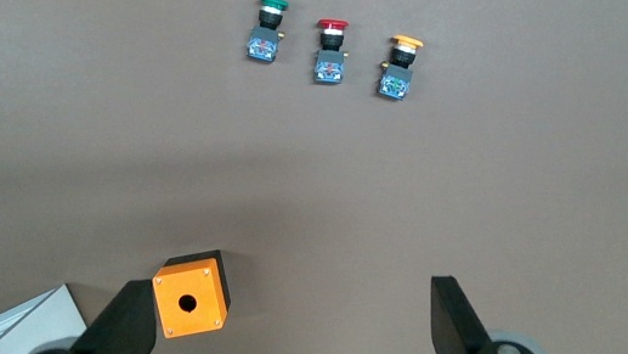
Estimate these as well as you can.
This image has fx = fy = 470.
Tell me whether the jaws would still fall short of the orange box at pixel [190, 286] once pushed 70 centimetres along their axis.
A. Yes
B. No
B. No
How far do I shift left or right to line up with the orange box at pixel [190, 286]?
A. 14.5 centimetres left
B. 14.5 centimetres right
A. 14.5 centimetres left
